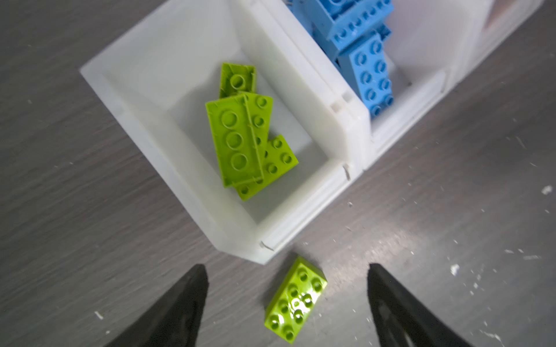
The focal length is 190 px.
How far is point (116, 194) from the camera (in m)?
0.197
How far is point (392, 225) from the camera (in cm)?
20.8
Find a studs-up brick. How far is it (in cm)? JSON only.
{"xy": [279, 162], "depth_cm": 18.3}
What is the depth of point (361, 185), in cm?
20.9
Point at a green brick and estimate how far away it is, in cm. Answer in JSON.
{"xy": [304, 284], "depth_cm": 18.2}
